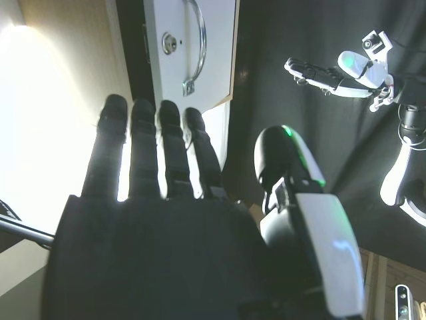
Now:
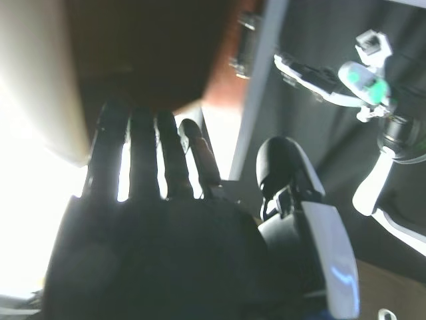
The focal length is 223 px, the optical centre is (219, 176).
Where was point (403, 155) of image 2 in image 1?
[419, 142]
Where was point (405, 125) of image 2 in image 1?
[417, 112]
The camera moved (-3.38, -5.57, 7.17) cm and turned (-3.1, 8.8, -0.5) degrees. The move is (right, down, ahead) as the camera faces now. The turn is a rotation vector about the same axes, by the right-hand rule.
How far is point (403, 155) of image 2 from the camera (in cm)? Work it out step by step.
In image 1: (419, 142)
Lens distortion: too large to triangulate
Depth ≈ 47.7 cm
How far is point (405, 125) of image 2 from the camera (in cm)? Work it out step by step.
In image 1: (417, 112)
Lens distortion: too large to triangulate
Depth ≈ 45.3 cm
